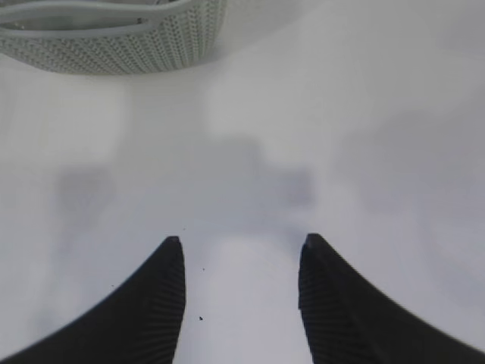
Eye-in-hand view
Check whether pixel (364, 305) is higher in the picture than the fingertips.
No.

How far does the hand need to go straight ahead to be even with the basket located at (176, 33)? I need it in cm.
Roughly 10.2 centimetres.

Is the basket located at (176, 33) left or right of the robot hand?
The answer is left.

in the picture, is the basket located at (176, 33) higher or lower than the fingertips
The basket located at (176, 33) is higher in the picture.

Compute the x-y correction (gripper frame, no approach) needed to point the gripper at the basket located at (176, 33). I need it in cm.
The gripper should go 3.0 centimetres left and 5.7 centimetres up.

